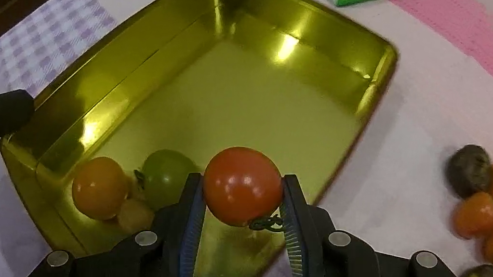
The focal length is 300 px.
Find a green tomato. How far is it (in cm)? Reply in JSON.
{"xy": [163, 175], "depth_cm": 15.6}
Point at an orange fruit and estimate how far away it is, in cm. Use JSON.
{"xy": [476, 215], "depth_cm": 14.0}
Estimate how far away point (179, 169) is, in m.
0.160
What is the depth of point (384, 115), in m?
0.213
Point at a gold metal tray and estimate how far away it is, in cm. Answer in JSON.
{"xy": [233, 60], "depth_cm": 24.0}
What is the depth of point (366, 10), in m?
0.284
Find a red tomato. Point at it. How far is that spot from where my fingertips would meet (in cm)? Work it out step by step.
Where the fingertips would meet: at (243, 187), depth ≈ 12.9 cm
Red tomato: at (243, 182), depth ≈ 10.2 cm
Ahead = object depth − fingertip depth = 10.2 − 12.9 = -2.7 cm
Right of the fingertips ≈ 0.0 cm
Down from the fingertips ≈ -0.9 cm
Straight-line distance = √(ahead² + right² + down²) = √((-2.7)² + 0.0² + (-0.9)²) = 2.8 cm
